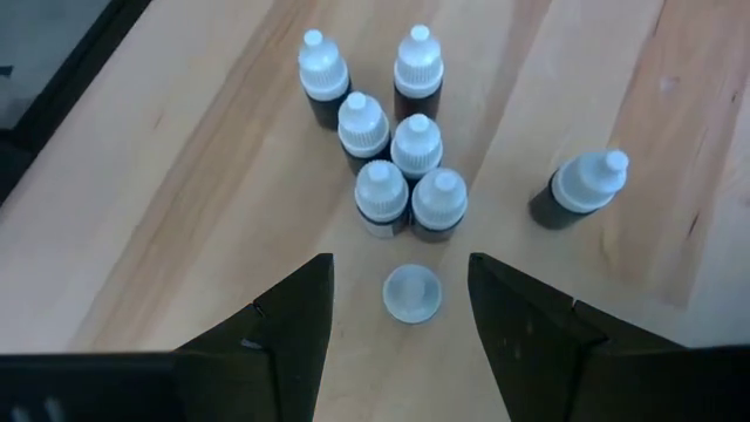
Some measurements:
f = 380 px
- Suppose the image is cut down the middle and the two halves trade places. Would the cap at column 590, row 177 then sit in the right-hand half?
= no
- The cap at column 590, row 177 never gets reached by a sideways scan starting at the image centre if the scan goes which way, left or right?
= left
